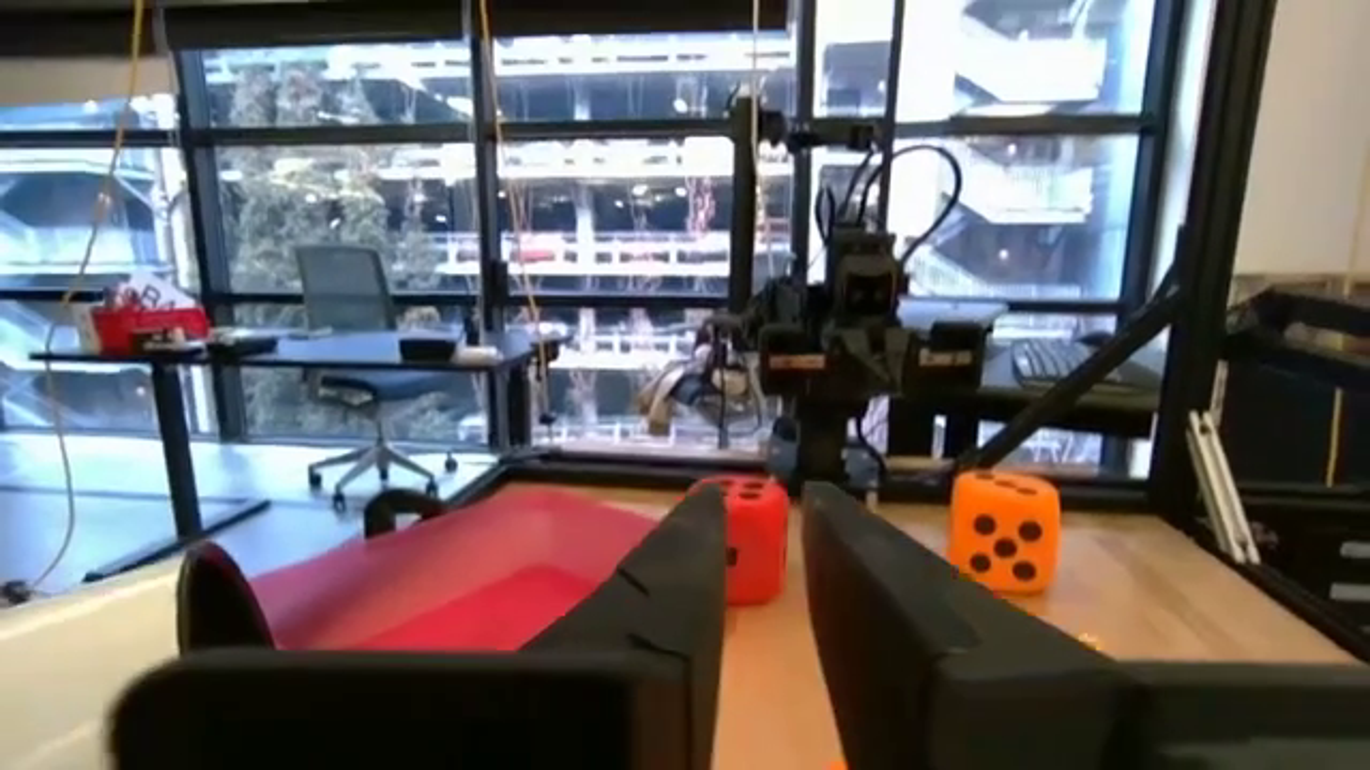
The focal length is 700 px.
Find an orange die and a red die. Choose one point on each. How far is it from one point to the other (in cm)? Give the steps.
Orange die: at (1007, 503), depth ≈ 62.5 cm
Red die: at (754, 495), depth ≈ 61.2 cm
Difference across the image ≈ 23.1 cm
Depth difference = 62.5 - 61.2 = 1.3 cm
Distance = sqrt(difference across the image^2 + depth difference^2) = sqrt(23.1^2 + 1.3^2) = 23.1 cm
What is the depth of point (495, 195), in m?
3.069
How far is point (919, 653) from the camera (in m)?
0.061
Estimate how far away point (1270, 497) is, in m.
0.796
